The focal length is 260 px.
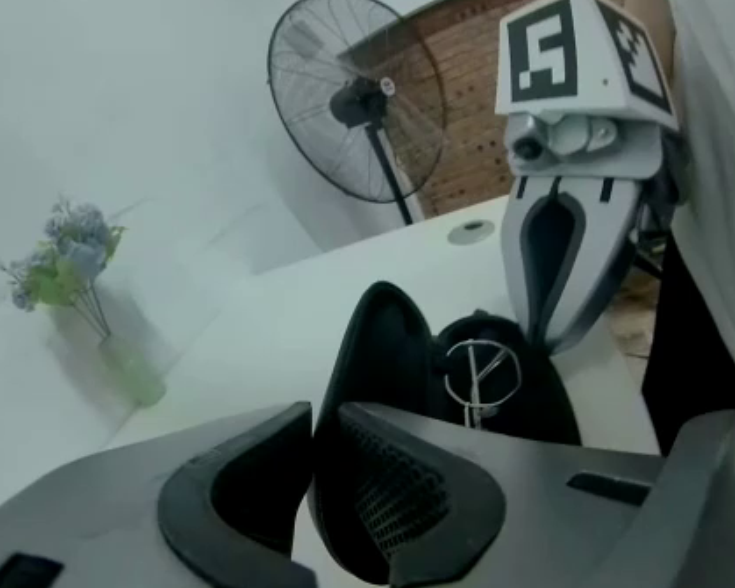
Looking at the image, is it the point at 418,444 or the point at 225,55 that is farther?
the point at 225,55

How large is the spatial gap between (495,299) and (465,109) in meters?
1.682

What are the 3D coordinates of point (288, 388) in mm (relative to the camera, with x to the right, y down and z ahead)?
(-81, 102, 267)

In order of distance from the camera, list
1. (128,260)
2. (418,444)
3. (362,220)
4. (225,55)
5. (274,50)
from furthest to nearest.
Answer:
(362,220)
(225,55)
(274,50)
(128,260)
(418,444)

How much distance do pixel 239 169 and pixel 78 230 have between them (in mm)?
528

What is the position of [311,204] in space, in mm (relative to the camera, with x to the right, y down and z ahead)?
(-205, -338, 946)

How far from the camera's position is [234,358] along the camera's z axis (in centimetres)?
35.3

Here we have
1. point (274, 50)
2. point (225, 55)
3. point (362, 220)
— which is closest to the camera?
point (274, 50)

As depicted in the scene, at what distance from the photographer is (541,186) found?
154mm

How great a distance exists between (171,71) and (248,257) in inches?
22.76

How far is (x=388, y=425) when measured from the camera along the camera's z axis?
88mm

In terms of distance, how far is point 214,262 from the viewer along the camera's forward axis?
0.534m

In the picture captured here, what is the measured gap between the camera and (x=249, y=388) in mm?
289

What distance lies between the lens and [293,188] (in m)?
0.864

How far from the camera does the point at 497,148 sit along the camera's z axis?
1.492m

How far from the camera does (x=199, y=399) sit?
302 millimetres

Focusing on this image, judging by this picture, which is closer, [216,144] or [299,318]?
[299,318]

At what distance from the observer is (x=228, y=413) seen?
264 mm

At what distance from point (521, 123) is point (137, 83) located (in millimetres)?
771

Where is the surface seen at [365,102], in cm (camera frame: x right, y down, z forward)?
(1.5, -65.4, 78.8)

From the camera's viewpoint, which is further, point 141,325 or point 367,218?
point 367,218

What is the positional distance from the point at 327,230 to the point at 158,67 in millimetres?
779

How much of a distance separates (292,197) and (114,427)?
2.629 feet
